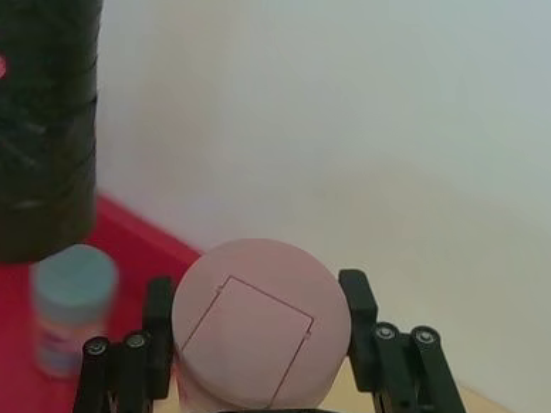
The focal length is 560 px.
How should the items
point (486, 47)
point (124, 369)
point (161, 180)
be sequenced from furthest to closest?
point (161, 180)
point (486, 47)
point (124, 369)

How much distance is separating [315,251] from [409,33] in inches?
6.00

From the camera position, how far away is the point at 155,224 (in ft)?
1.354

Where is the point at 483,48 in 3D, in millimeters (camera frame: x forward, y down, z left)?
(272, -76, -99)

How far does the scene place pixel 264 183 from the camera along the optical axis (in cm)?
35.8

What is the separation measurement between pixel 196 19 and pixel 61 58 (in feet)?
0.490

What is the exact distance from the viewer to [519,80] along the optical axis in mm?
273

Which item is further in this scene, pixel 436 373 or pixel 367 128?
pixel 367 128

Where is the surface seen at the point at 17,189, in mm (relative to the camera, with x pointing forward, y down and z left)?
(212, -7, 101)

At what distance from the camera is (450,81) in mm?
285

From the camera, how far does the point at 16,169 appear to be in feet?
0.677

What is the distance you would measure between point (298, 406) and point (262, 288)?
0.109 ft

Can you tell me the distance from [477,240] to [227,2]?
0.634 ft

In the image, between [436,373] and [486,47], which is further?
[486,47]

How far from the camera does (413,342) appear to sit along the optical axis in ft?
0.508

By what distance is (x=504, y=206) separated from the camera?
308 millimetres

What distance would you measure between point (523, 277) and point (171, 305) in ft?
0.769

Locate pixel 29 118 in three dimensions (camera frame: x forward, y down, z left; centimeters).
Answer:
(19.3, -3.2, 8.9)

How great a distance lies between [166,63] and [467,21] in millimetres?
174

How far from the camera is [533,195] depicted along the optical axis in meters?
0.299

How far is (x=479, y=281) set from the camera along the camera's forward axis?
336 millimetres

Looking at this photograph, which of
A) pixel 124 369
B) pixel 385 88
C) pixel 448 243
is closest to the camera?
pixel 124 369

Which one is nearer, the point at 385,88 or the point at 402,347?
the point at 402,347
